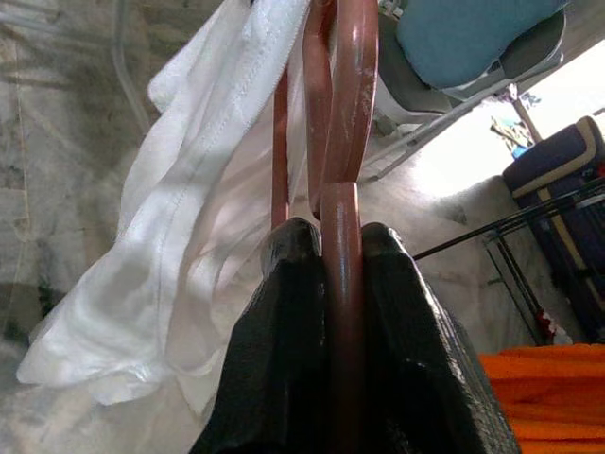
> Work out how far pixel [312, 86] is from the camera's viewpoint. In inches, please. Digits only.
4.2
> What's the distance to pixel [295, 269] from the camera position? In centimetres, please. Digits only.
7.0
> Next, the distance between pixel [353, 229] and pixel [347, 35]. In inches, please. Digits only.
1.5
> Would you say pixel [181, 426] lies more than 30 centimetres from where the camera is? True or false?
True.
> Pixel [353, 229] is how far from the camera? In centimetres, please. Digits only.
7.5
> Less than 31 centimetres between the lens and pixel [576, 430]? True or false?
False.
